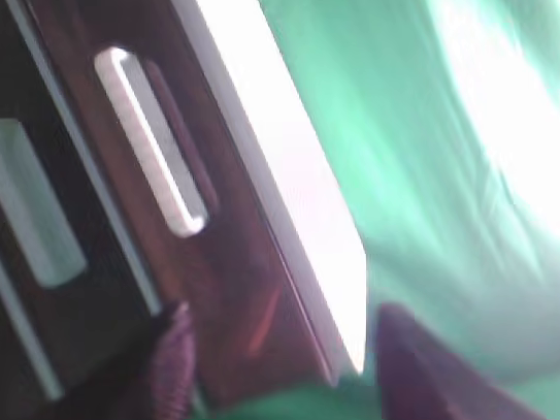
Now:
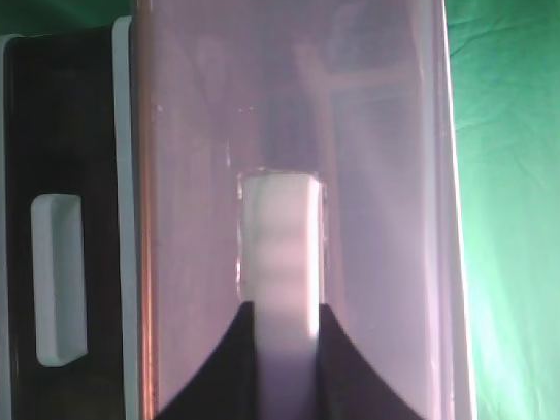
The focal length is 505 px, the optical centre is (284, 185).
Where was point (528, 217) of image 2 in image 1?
[373, 49]
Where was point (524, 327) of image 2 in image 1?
[401, 151]
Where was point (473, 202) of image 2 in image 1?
[322, 54]
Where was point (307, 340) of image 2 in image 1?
moved
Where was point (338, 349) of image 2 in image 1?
on the gripper
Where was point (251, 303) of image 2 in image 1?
on the gripper
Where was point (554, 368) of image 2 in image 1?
[436, 177]
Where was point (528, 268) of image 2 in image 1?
[388, 97]
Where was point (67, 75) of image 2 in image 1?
out of view
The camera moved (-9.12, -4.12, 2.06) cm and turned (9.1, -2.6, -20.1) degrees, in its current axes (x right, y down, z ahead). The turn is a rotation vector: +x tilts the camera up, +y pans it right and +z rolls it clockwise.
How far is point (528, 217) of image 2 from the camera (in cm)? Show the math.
In image 1: (373, 49)
Lens distortion: small
With the camera's turn undone = (373, 49) rotated by (-9.1, 2.6, 20.1) degrees = (421, 171)
Shift in x = 421 - 528 = -107 px
Pixels from centre = 421 - 284 = 137 px
Depth = (focal length · move right - pixels from centre · move ahead) / shift = (505 · (-9.12) - 137 · 2.06) / (-107) = (-4605.6 - 282.22) / (-107) = -4887.82 / (-107) = 45.7 cm
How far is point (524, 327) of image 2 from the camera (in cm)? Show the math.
In image 1: (401, 151)
Lens distortion: small
With the camera's turn undone = (401, 151) rotated by (-9.1, 2.6, 20.1) degrees = (417, 277)
Shift in x = 417 - 524 = -107 px
Pixels from centre = 417 - 284 = 133 px
Depth = (focal length · move right - pixels from centre · move ahead) / shift = (505 · (-9.12) - 133 · 2.06) / (-107) = (-4605.6 - 273.98) / (-107) = -4879.58 / (-107) = 45.6 cm
